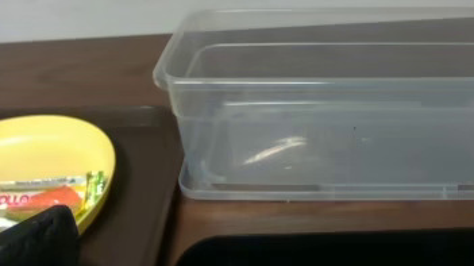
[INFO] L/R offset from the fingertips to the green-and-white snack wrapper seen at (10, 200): left: 20.2 cm
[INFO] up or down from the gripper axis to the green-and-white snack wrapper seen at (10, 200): down
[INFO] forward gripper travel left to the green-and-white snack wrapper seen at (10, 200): 17.9 cm
